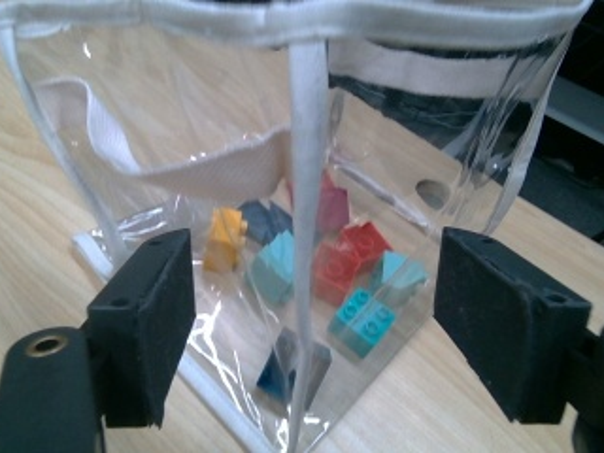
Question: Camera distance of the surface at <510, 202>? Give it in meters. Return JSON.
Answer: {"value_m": 0.313}

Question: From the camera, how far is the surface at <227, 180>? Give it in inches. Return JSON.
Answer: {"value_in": 5.6}

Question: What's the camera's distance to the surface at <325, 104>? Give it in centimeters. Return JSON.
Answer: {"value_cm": 11.1}

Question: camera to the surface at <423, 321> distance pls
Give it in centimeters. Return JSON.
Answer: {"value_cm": 30.3}

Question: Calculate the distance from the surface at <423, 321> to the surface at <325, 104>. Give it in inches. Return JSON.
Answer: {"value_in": 9.2}

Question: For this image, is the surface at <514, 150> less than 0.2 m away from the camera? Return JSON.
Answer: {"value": false}

